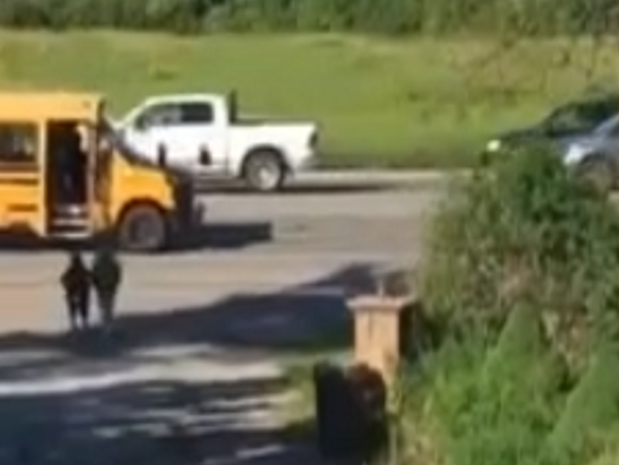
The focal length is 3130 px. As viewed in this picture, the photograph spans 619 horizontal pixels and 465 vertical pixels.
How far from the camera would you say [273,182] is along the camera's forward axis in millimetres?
57200

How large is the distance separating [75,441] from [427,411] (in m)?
4.66

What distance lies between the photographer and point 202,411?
30.0 metres

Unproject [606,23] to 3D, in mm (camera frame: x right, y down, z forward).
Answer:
(2898, -2044, 30421)

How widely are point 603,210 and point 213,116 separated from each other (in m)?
32.8

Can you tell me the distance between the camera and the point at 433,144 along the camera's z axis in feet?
207

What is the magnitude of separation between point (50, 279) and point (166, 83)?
2677cm

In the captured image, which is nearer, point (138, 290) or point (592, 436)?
point (592, 436)

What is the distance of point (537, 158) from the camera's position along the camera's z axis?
961 inches

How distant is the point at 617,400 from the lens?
772 inches

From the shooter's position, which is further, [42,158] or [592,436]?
[42,158]

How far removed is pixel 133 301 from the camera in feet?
132

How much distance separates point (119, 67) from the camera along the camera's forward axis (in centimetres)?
7283

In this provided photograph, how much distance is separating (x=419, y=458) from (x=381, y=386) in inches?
89.8

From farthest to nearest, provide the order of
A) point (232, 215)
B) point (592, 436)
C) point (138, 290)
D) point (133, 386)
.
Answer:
point (232, 215) → point (138, 290) → point (133, 386) → point (592, 436)

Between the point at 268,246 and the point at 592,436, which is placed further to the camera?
the point at 268,246

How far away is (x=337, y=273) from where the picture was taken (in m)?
42.3

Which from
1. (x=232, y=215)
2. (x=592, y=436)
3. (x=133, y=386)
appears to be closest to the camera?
(x=592, y=436)

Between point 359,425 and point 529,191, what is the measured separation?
10.3 ft

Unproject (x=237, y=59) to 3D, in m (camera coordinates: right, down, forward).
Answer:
(-1.73, -4.21, 76.25)

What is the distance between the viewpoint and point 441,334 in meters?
25.6

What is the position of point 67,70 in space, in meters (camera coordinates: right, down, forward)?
(-5.53, -3.72, 72.17)

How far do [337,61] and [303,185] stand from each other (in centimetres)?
1920
